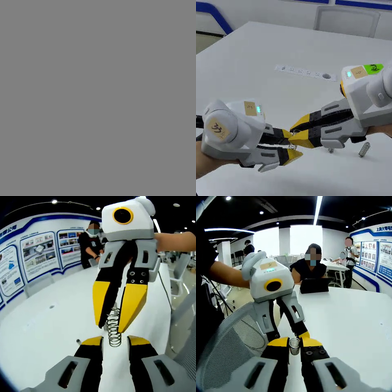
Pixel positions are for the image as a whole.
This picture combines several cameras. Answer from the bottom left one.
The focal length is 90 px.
Between the spot at (49, 250) and the spot at (56, 356), the lens is nearest to the spot at (56, 356).
The spot at (176, 340) and the spot at (53, 267) differ in depth, and the closer of them is the spot at (176, 340).
The spot at (177, 318) is at a depth of 21.8 cm.
Judging by eye, the spot at (66, 352) is 22.7 cm from the camera.
The distance between the camera and the spot at (146, 337) comes out to 21.7 cm.
